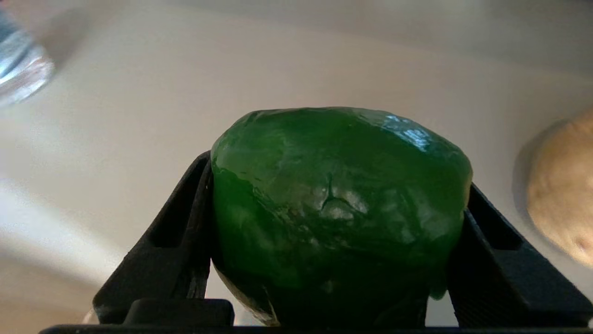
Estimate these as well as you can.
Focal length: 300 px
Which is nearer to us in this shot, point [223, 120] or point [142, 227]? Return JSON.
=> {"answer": "point [142, 227]"}
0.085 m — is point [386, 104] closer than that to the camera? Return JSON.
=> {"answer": false}
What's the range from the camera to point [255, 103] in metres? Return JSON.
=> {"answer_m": 0.220}
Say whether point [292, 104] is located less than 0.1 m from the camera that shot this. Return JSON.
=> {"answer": false}
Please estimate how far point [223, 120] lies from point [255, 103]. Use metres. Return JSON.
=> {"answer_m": 0.027}
